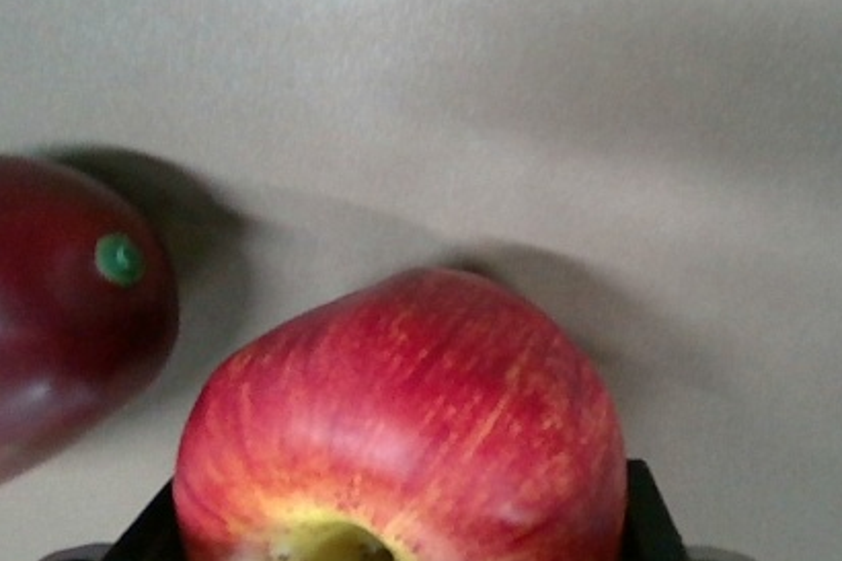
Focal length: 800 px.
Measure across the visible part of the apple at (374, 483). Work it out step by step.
Real size ≈ 7.0 cm
Endpoints: (173, 483), (625, 483)
Size in pixels = 625 − 173 = 452 px
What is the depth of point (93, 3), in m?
0.169
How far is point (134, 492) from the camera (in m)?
0.199
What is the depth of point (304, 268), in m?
0.173
